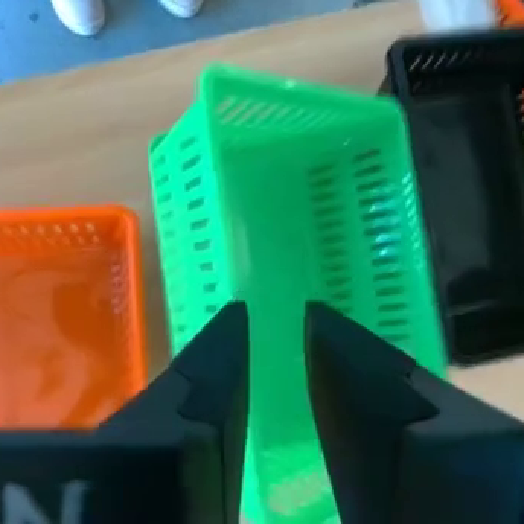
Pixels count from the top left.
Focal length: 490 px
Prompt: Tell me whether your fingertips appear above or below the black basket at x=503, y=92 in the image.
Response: Below

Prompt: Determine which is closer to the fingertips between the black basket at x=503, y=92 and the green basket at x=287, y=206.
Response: The green basket

